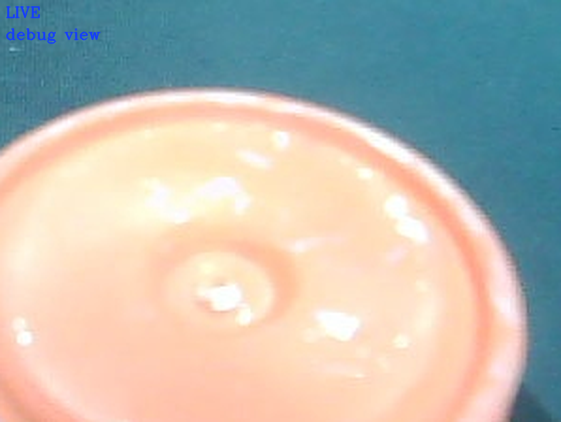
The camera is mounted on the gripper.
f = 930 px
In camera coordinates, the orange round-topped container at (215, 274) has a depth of 8.6 cm.
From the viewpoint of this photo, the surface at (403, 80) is 70.4 cm away.
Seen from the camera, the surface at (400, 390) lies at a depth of 7.9 cm.
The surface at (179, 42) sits 69.8 cm from the camera.
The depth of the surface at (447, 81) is 71.0 cm.
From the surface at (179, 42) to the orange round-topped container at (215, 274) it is 63.0 cm.
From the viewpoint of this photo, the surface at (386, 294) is 8.6 cm away.
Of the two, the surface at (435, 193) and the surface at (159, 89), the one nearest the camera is the surface at (435, 193).
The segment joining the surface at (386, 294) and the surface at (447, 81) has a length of 64.2 cm.
